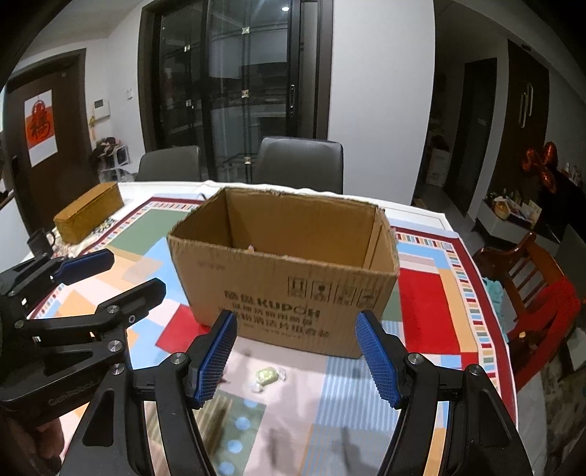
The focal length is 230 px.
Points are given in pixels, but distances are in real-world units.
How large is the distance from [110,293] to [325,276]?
0.414 meters

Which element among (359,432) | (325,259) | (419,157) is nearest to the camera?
(359,432)

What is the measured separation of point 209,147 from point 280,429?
71.11 inches

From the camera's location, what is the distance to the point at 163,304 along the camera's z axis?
0.322 metres

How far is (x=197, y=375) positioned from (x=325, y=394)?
218 mm

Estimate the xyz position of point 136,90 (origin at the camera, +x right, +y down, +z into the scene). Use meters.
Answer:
(-1.361, -1.375, 1.166)

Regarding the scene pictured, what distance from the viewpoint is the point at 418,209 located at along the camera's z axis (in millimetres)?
623

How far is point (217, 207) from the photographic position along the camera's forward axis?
309 mm

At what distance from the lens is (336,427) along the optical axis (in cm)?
19.5

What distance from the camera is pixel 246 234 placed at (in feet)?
1.179

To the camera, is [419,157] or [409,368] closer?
[409,368]

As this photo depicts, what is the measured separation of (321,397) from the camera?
8.92 inches

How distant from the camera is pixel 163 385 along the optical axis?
5.6cm

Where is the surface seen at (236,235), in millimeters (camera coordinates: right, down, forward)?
(-99, -27, 365)

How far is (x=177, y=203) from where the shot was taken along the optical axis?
2.027 ft

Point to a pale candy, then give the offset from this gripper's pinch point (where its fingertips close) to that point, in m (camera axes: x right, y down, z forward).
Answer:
(267, 377), offset (-0.035, 0.112, 0.108)

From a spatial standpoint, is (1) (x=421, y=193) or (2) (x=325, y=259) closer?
(2) (x=325, y=259)

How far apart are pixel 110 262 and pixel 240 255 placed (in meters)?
0.118
